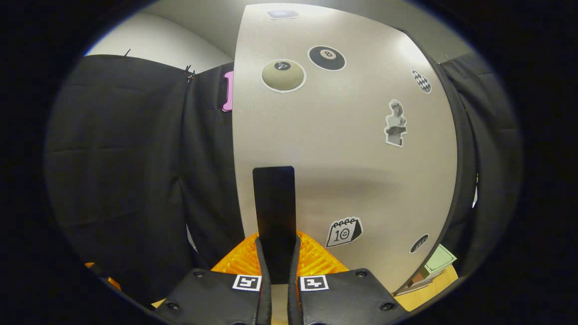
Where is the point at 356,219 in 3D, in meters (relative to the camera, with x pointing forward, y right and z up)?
(0.168, 0.082, -0.077)

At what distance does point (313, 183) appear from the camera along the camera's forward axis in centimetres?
16.9

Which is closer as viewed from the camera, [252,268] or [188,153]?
[252,268]

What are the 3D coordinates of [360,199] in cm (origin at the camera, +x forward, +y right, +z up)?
(16.7, 8.4, -4.8)

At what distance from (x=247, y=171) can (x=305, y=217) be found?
0.088 meters

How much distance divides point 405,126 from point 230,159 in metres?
0.499

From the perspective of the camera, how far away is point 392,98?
174mm

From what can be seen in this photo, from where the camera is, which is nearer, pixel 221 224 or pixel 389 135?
pixel 389 135

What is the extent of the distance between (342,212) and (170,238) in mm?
829

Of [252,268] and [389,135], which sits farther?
[389,135]

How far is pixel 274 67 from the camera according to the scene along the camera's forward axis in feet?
0.516

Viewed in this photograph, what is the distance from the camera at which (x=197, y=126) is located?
1.610 feet

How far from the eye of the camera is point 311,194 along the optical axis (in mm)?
170

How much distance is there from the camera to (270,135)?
16.0 cm

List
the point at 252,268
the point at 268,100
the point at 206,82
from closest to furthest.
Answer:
the point at 252,268, the point at 268,100, the point at 206,82

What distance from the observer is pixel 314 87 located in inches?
6.57

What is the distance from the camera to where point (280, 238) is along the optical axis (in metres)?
0.125

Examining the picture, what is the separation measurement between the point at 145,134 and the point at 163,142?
9.2 cm

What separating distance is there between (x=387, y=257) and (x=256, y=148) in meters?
0.283

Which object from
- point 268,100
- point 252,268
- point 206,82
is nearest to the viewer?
point 252,268

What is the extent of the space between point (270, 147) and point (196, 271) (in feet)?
0.452

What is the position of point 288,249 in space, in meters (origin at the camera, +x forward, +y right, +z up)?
(0.123, 0.000, -0.089)

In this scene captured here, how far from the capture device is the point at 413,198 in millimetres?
179
